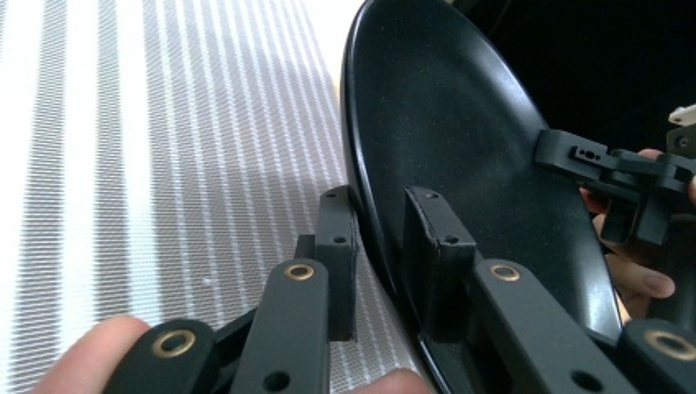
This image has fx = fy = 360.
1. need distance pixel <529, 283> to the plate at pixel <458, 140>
~14.5 centimeters
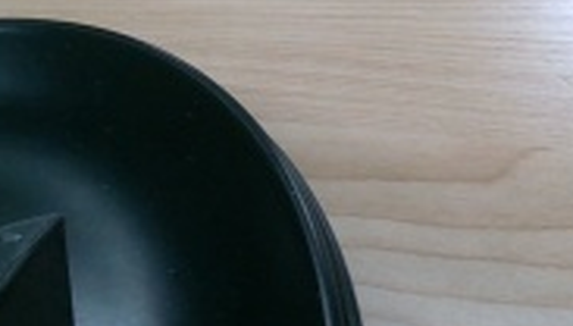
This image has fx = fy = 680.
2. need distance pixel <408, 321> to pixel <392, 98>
~7.1 centimeters
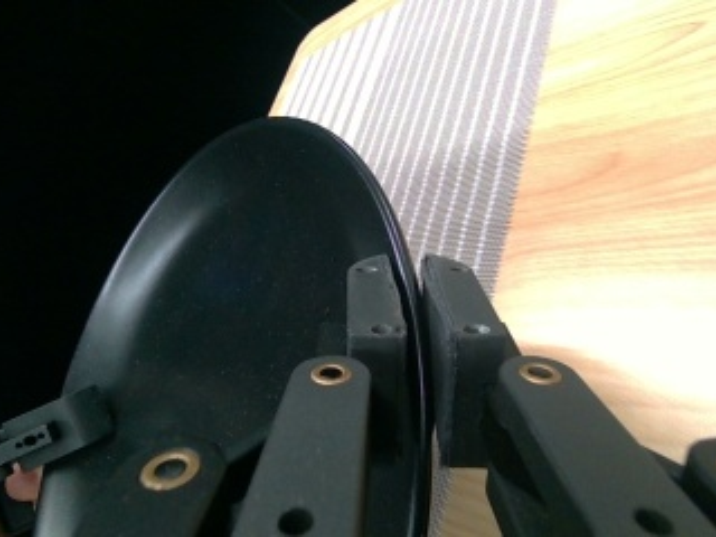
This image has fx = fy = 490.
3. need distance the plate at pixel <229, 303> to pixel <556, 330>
~12.9 centimeters
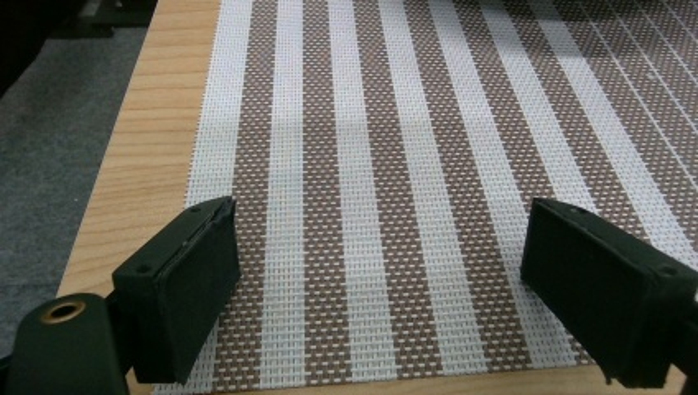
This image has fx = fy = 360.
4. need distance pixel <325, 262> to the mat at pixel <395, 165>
~4.0 centimeters
